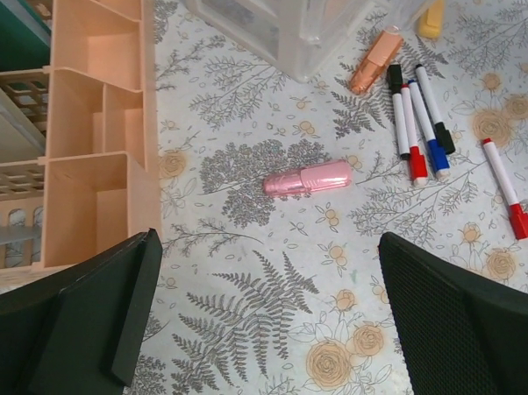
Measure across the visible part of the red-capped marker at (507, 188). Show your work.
Physical size ≈ 10.3 cm
Edge pixels: (488, 138), (526, 237)
Apparent size = √((526 - 488)² + (237 - 138)²) = 106 px
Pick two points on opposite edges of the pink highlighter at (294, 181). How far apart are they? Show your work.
Physical size ≈ 8.6 cm
Edge pixels: (263, 187), (351, 171)
Apparent size = √((351 - 263)² + (187 - 171)²) = 89 px
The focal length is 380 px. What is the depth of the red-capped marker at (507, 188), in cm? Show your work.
Depth = focal length × physical size / apparent size = 380 × 10.3 / 106 = 36.9 cm
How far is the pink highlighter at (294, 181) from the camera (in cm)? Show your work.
Depth = focal length × physical size / apparent size = 380 × 8.6 / 89 = 36.7 cm
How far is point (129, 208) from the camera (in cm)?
27.6
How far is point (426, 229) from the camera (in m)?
0.363
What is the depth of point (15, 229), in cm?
34.1
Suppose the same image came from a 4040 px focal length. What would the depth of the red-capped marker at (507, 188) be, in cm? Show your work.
Depth = focal length × physical size / apparent size = 4040 × 10.3 / 106 = 392.6 cm
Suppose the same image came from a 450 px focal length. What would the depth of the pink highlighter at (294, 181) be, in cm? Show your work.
Depth = focal length × physical size / apparent size = 450 × 8.6 / 89 = 43.5 cm
